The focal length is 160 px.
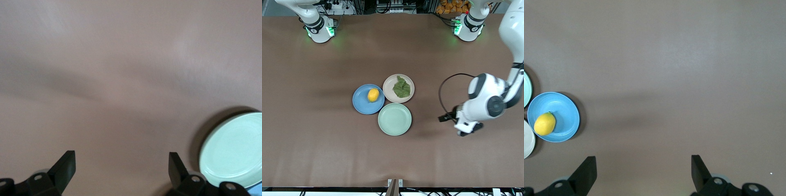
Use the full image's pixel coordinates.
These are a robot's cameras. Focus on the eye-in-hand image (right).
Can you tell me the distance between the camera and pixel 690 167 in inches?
25.99

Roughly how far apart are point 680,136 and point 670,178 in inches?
7.49

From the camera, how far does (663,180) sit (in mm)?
672

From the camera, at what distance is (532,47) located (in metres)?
0.60

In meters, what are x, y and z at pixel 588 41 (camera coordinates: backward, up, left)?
(-0.590, 0.208, 0.244)

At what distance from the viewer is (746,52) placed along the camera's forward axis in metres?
0.58

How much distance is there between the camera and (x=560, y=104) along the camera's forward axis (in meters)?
0.62

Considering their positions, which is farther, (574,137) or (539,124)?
(574,137)

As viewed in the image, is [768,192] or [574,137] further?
[574,137]

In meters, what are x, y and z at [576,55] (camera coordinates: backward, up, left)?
(-0.599, 0.157, 0.293)

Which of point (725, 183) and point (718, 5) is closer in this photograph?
point (725, 183)

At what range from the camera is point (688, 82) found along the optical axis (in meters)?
0.61

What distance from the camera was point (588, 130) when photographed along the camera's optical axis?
2.112 ft

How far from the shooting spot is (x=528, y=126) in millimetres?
624

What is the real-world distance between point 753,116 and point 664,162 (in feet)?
1.31

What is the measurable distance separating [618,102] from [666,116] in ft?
0.63

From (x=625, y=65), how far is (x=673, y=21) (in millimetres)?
233

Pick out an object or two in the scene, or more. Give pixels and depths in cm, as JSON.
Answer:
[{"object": "blue plate", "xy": [566, 113], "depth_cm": 62.5}]
